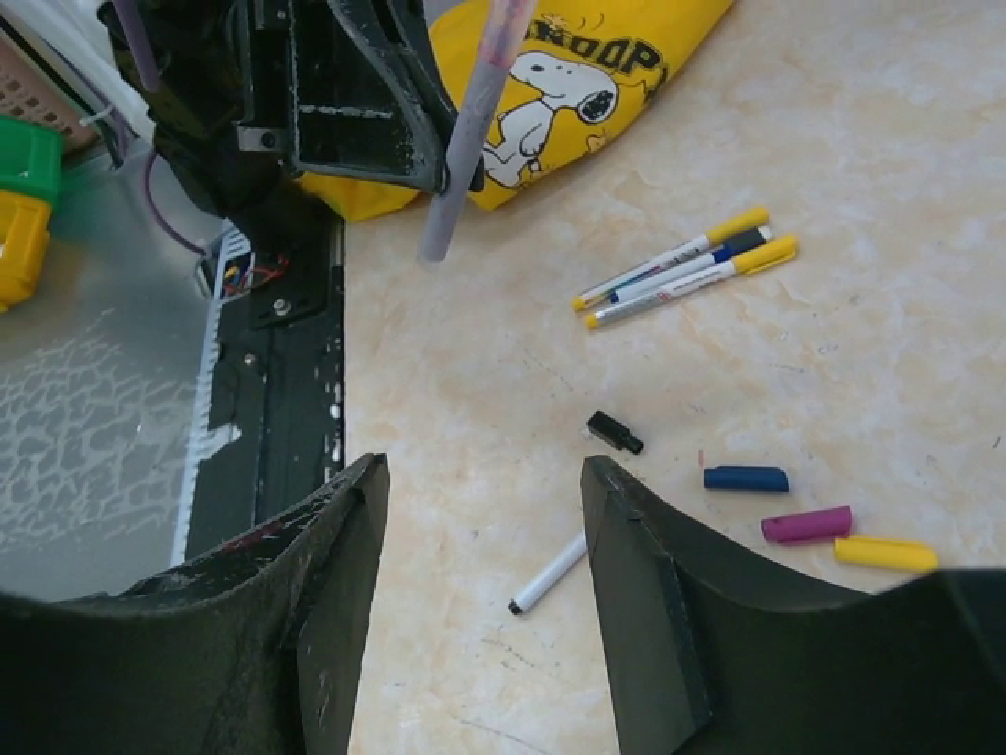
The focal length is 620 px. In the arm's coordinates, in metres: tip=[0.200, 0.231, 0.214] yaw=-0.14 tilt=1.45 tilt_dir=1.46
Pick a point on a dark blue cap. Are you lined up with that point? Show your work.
Dark blue cap: pixel (720, 478)
Where the gripper would land if lowered straight down: (604, 628)
Error right in the image ~ 0.069 m
Error up in the image ~ 0.068 m
Image right, in the arm's axes = (cos(yaw), sin(yaw)) = (cos(-0.14), sin(-0.14)) = (0.990, -0.140)
Image up, in the arm's axes = (-sin(yaw), cos(yaw)) = (0.140, 0.990)
Move = error right * image right + error up * image up = 0.069 * (0.990, -0.140) + 0.068 * (0.140, 0.990) = (0.078, 0.058) m
New position = tip + move = (0.200, 0.231) + (0.078, 0.058) = (0.278, 0.289) m
Length of the move = sqrt(0.078**2 + 0.058**2) = 0.097 m
Lined up (within 0.02 m)? 0.097 >= 0.02, so no
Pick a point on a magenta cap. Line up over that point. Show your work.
Magenta cap: pixel (829, 522)
Where the gripper would land if lowered straight down: (604, 628)
Error right in the image ~ 0.115 m
Error up in the image ~ 0.038 m
Image right, in the arm's axes = (cos(yaw), sin(yaw)) = (cos(-0.14), sin(-0.14)) = (0.990, -0.140)
Image up, in the arm's axes = (-sin(yaw), cos(yaw)) = (0.140, 0.990)
Move = error right * image right + error up * image up = 0.115 * (0.990, -0.140) + 0.038 * (0.140, 0.990) = (0.119, 0.022) m
New position = tip + move = (0.200, 0.231) + (0.119, 0.022) = (0.319, 0.253) m
Length of the move = sqrt(0.119**2 + 0.022**2) = 0.121 m
Lined up before moving (within 0.02 m)? 0.121 >= 0.02, so no
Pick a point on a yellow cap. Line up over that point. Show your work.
Yellow cap: pixel (780, 250)
Where the gripper would land if lowered straight down: (604, 628)
Error right in the image ~ 0.134 m
Error up in the image ~ 0.213 m
Image right, in the arm's axes = (cos(yaw), sin(yaw)) = (cos(-0.14), sin(-0.14)) = (0.990, -0.140)
Image up, in the arm's axes = (-sin(yaw), cos(yaw)) = (0.140, 0.990)
Move = error right * image right + error up * image up = 0.134 * (0.990, -0.140) + 0.213 * (0.140, 0.990) = (0.162, 0.192) m
New position = tip + move = (0.200, 0.231) + (0.162, 0.192) = (0.362, 0.423) m
Length of the move = sqrt(0.162**2 + 0.192**2) = 0.251 m
Lined up before moving (within 0.02 m)? 0.251 >= 0.02, so no
